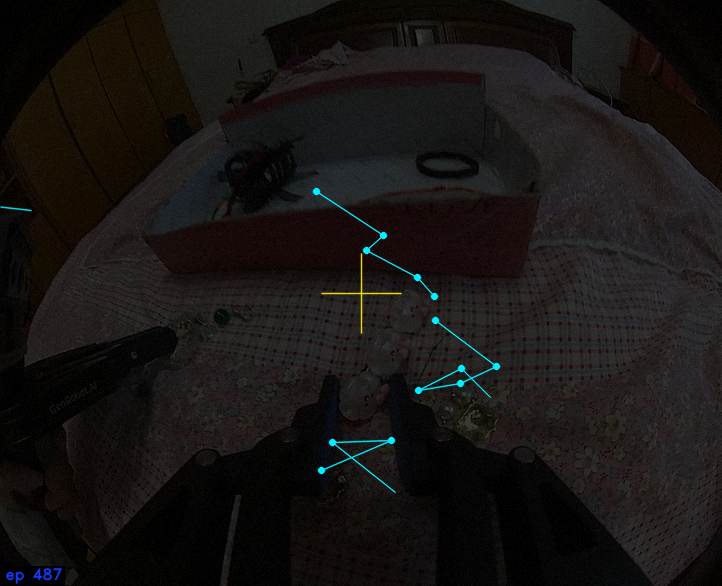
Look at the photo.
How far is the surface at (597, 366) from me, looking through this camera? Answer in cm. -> 9.2 cm.
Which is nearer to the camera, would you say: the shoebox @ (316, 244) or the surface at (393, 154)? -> The shoebox @ (316, 244).
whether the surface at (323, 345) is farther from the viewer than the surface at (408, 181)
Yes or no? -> No.
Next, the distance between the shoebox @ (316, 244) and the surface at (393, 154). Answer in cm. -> 16.1 cm.
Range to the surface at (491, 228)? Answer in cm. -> 11.1 cm.
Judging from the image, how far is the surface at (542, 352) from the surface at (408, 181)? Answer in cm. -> 15.8 cm.
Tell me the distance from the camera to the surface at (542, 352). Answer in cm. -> 10.4 cm.
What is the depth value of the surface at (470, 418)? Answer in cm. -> 9.8 cm.
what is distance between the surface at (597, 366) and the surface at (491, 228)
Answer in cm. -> 8.3 cm.
